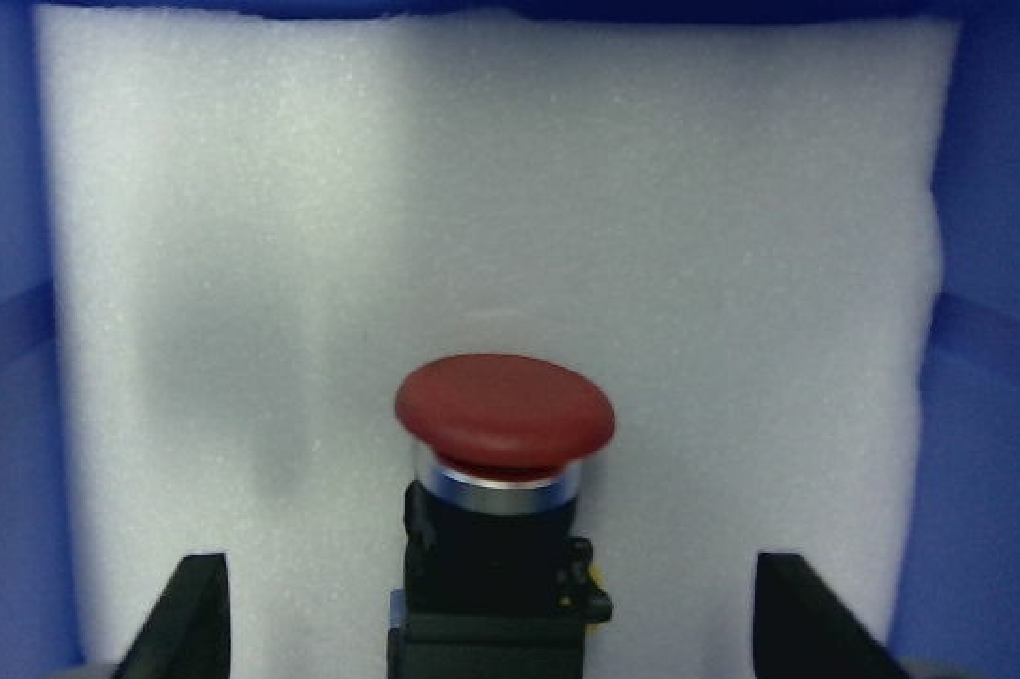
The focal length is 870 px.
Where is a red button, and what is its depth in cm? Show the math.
Pixel: (492, 410)
Edge pixels: (398, 411), (612, 411)
Apparent size = 612 − 398 = 214 px
Actual size ≈ 3.7 cm
Depth = focal length × actual size ÷ apparent size = 870 × 3.7 ÷ 214 = 15.0 cm
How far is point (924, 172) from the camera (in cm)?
16.6
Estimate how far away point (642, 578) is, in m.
0.183
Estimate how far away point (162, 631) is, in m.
0.119
